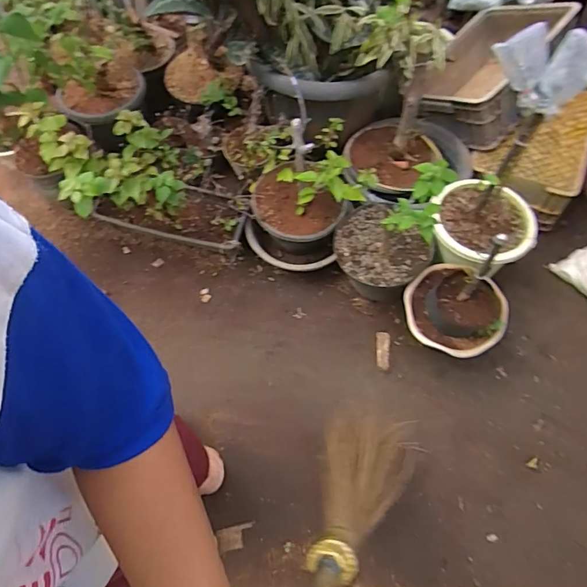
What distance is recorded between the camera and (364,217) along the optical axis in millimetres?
1285

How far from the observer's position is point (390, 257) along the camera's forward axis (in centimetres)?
125.1

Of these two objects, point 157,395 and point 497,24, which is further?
point 497,24

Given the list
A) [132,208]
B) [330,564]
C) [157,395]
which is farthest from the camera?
[132,208]

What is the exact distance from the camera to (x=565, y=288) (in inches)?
54.63

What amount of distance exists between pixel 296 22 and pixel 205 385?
3.519 feet

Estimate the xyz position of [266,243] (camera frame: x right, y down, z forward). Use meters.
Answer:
(-0.085, -0.155, 1.380)

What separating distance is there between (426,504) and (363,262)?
25.86 inches

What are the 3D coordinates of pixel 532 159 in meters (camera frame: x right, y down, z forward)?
(0.730, -0.409, 1.361)

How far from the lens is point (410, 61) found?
107.6cm

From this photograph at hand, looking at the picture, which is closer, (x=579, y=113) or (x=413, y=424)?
(x=413, y=424)

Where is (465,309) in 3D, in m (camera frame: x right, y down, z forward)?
(0.436, 0.041, 1.138)

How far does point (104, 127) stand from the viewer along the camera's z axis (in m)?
1.401

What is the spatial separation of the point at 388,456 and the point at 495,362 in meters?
0.515

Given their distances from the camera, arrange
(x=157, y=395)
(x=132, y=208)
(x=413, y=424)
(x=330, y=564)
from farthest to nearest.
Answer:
(x=132, y=208), (x=413, y=424), (x=330, y=564), (x=157, y=395)

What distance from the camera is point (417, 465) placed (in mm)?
1200

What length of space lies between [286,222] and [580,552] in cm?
113.1

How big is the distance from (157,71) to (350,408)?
1.370 metres

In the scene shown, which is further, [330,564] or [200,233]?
[200,233]

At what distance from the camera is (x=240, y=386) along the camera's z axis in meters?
1.320

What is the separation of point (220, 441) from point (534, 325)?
983 millimetres

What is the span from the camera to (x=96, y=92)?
4.939 ft

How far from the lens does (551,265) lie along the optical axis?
55.86 inches
